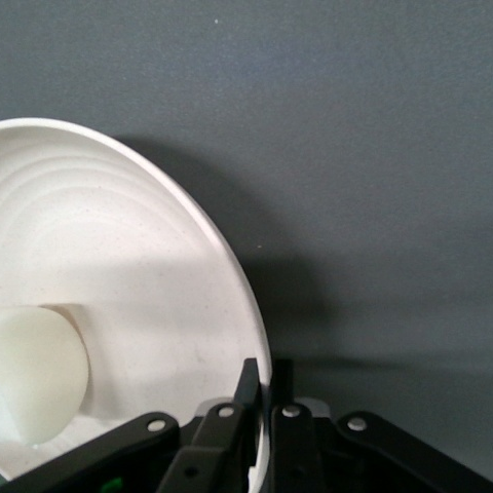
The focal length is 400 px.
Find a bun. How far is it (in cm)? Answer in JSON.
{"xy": [22, 372], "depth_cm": 16.1}
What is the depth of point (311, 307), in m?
0.169
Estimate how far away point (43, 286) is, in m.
0.184
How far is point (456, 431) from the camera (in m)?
0.168
